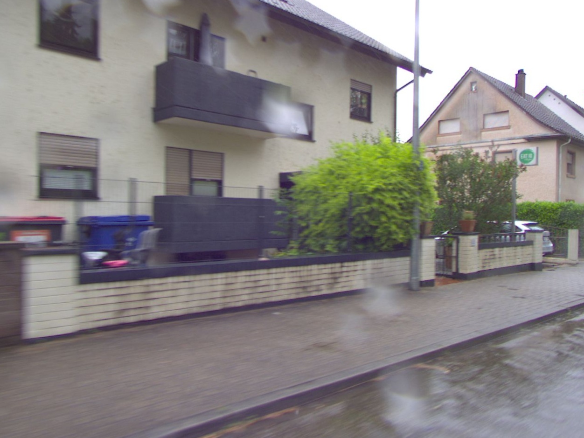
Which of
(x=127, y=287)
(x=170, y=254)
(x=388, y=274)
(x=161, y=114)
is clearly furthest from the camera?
(x=170, y=254)

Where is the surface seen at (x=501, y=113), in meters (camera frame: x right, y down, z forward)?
(13.15, -6.38, 29.95)

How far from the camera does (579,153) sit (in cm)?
3003

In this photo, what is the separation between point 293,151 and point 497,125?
21248 millimetres

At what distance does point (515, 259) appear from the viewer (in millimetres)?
12676

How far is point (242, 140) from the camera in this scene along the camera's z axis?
12.4 metres

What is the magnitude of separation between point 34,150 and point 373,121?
11195 millimetres

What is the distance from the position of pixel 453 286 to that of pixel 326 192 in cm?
318

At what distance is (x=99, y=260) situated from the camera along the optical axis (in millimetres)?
6342

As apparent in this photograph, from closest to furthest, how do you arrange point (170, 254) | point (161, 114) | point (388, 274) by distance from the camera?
point (388, 274), point (161, 114), point (170, 254)

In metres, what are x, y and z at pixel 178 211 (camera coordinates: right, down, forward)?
(-2.47, -0.16, 9.93)

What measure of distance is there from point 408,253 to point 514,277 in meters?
3.92

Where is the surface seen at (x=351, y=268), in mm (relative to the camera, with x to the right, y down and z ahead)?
(1046, 846, 8268)

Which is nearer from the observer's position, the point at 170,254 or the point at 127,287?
the point at 127,287

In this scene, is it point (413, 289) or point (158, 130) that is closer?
point (413, 289)

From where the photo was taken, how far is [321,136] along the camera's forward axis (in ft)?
47.7

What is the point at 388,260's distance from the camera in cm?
894

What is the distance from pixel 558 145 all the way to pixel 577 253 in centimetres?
1053

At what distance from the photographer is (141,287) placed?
559 cm

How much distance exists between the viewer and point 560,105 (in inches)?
1668

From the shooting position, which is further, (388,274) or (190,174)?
(190,174)

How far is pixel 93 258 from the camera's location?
6313 millimetres

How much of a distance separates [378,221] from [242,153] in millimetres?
4975
